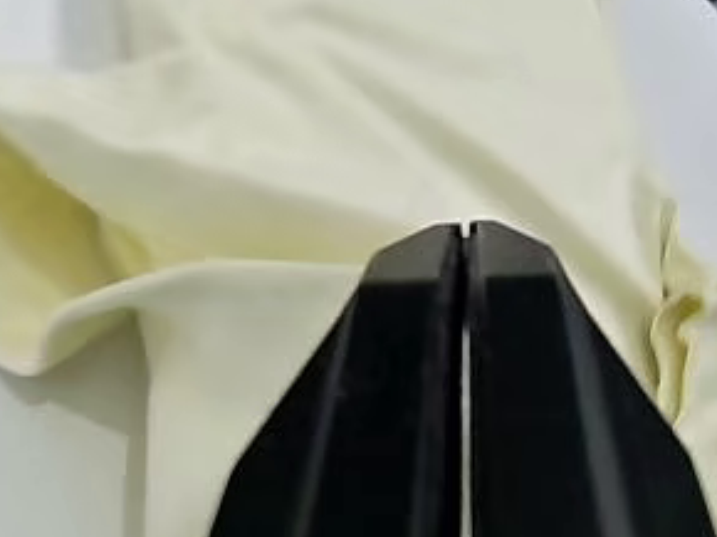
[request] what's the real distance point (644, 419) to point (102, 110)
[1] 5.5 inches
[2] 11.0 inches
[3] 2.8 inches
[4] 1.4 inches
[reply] [1]
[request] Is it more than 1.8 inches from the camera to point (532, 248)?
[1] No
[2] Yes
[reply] [2]
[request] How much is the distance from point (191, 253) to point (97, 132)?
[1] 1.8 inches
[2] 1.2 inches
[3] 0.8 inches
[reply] [2]
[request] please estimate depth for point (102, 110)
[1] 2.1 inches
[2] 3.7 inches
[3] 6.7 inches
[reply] [3]
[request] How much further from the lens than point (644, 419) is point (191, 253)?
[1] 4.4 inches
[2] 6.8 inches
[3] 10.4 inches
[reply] [1]
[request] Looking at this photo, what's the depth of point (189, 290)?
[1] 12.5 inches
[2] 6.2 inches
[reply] [2]
